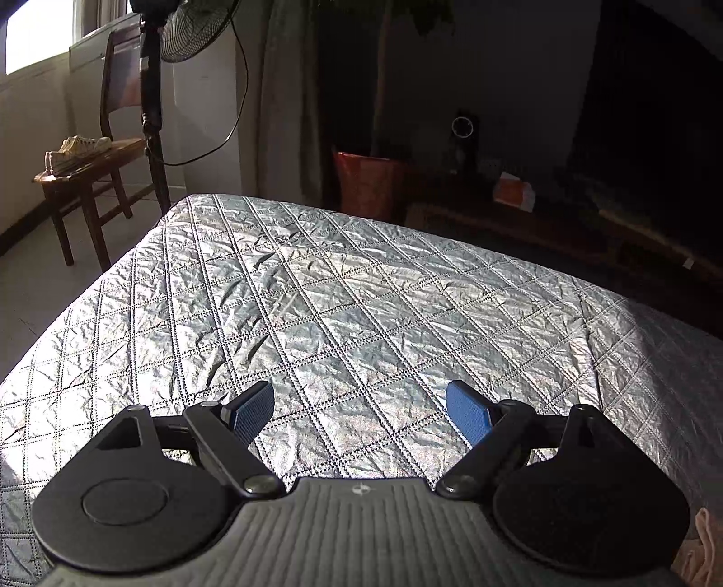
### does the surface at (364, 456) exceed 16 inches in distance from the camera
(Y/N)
N

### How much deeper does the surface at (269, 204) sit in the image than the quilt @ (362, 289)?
6 inches

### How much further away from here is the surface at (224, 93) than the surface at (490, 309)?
16 inches

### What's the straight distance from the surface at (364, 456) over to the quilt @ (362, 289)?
8 inches

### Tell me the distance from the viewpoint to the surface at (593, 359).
13 inches

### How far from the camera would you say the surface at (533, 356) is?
13 inches

